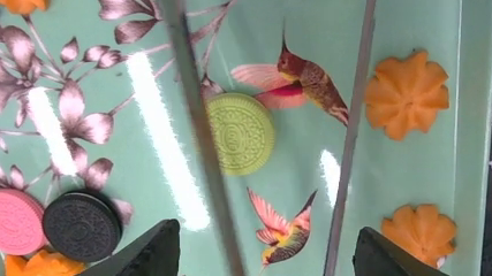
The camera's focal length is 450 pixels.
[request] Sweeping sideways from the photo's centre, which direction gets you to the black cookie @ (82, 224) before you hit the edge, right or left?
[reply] left
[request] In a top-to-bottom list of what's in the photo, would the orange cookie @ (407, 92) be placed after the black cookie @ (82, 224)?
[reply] no
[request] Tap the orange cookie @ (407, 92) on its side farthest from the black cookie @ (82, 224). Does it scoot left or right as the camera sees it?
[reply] left
